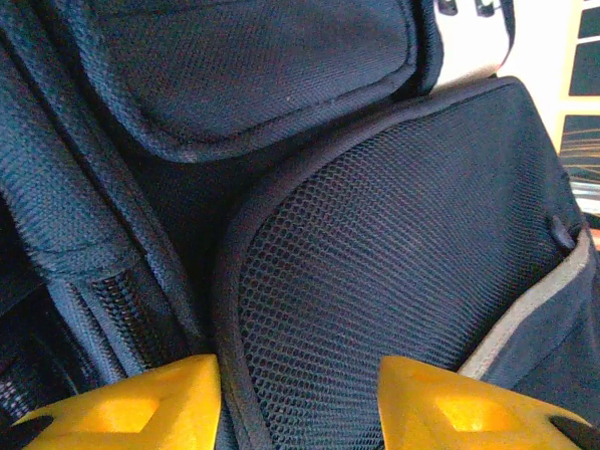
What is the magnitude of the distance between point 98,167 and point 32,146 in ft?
0.038

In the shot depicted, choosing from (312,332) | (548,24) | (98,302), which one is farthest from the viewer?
(548,24)

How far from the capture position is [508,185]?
19.2cm

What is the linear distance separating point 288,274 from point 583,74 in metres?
0.661

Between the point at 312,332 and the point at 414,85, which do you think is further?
the point at 414,85

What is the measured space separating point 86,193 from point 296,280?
54mm

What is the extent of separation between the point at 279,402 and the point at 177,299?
0.125 ft

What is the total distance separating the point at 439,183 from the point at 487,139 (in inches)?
1.92

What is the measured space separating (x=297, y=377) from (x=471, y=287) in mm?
93

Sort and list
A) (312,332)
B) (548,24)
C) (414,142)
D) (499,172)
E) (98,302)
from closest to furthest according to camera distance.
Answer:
1. (98,302)
2. (312,332)
3. (414,142)
4. (499,172)
5. (548,24)

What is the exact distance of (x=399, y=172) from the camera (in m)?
0.135

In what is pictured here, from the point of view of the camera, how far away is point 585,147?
0.701m

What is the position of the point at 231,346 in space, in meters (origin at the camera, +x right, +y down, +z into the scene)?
(-0.016, 0.029, 0.093)

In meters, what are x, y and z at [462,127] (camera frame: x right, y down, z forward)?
(0.067, -0.040, 0.165)

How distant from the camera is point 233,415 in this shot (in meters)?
0.094

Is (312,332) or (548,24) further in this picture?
(548,24)

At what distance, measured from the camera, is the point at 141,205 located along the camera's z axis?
0.275ft

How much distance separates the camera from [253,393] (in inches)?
3.76

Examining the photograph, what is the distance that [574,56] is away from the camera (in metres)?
0.553

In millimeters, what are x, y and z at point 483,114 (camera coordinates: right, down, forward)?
(82, -50, 179)

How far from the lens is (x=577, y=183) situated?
800 millimetres

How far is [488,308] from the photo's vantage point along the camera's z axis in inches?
6.75

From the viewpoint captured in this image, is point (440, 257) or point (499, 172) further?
point (499, 172)
